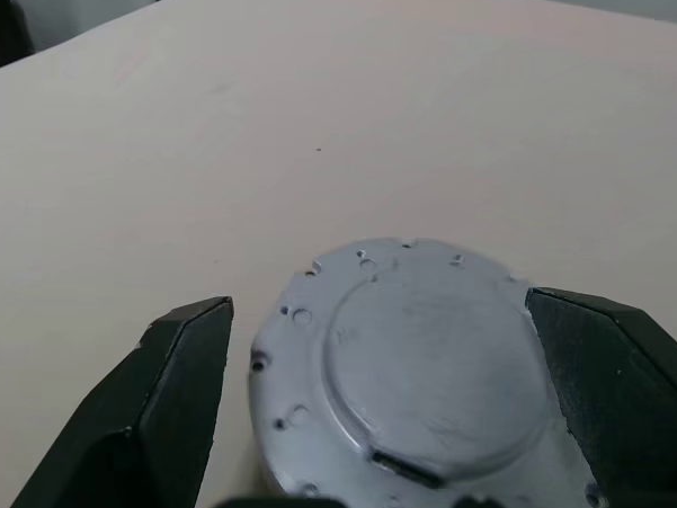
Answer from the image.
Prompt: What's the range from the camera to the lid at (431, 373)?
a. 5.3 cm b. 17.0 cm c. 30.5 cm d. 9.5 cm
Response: d.

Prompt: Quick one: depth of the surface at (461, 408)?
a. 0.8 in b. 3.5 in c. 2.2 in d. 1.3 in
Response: b.

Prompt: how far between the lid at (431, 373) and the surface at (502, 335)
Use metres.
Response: 0.020 m.

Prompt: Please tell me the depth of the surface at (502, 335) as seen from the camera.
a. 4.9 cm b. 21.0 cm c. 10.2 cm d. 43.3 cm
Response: c.

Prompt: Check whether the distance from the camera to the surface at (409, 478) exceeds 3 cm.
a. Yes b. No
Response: a.

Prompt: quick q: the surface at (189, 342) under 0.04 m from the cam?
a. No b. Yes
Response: a.

